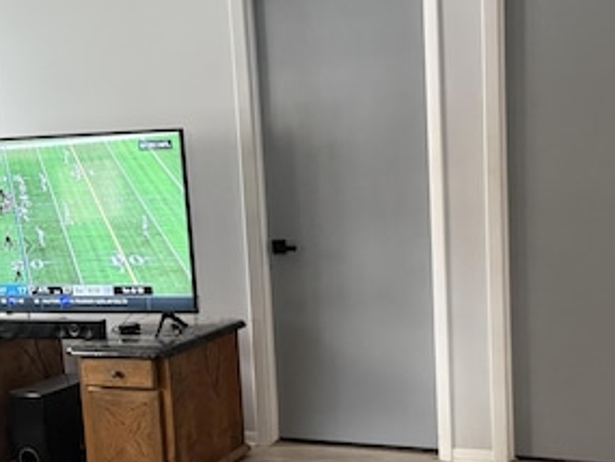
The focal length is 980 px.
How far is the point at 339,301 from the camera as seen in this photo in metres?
4.34

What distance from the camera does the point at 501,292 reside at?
394 centimetres

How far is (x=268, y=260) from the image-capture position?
4.43 meters

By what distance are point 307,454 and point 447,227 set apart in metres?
1.21

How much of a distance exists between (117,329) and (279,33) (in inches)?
57.0

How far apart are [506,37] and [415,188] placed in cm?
72

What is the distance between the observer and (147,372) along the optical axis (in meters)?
3.92

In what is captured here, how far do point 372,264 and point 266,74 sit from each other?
0.96 metres

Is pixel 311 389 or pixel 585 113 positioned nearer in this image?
pixel 585 113

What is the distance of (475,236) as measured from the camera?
3.98 metres

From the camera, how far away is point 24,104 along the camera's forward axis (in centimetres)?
487

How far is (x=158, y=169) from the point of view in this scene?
4.09m

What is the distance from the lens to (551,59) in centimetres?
382

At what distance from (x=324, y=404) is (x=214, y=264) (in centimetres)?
81

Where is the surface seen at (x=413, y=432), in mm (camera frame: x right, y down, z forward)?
(468, 892, 4275)

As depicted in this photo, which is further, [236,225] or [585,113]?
[236,225]

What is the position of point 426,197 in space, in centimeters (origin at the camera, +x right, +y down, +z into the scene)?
(50, -14, 410)

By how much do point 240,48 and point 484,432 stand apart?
196cm

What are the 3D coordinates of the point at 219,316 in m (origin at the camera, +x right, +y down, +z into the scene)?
(-0.40, 0.39, 4.54)

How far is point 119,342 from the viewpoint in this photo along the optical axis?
160 inches
